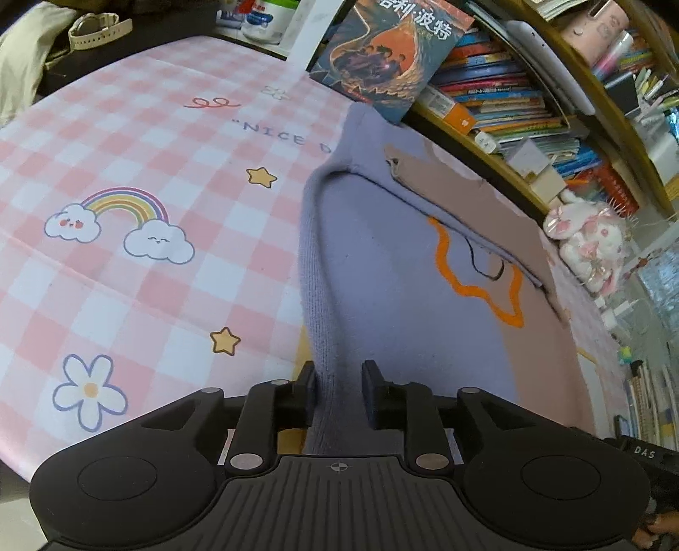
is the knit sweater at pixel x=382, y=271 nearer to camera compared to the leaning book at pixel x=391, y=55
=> Yes.
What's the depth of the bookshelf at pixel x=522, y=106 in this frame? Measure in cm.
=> It's 48 cm away.
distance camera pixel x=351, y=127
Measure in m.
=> Maybe 0.33 m.
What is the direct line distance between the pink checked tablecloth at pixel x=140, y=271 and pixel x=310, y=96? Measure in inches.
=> Close to 13 in.
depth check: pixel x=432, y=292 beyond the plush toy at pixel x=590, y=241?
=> No.
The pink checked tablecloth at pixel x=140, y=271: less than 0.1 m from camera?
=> No.
